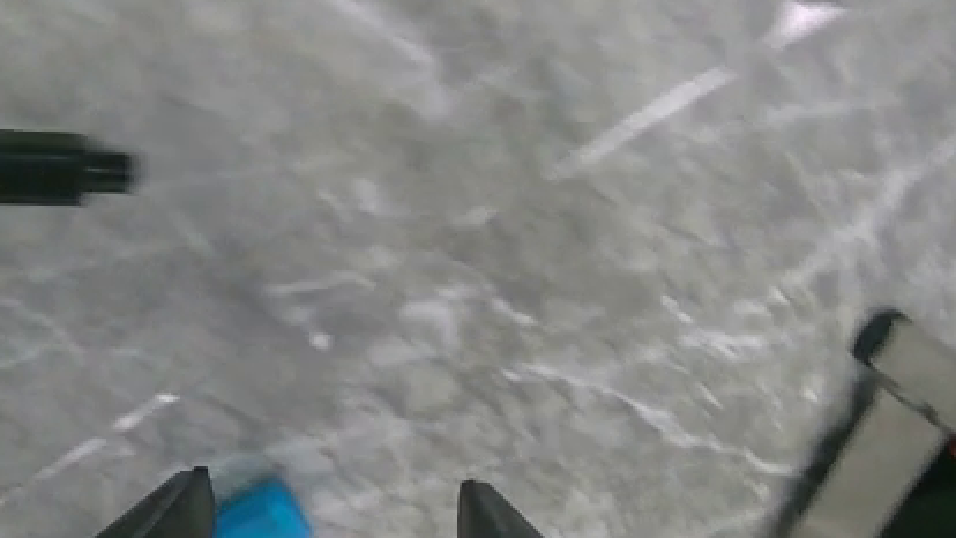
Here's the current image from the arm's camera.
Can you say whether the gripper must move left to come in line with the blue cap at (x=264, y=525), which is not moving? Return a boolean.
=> True
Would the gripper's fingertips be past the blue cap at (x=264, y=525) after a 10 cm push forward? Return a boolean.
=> True
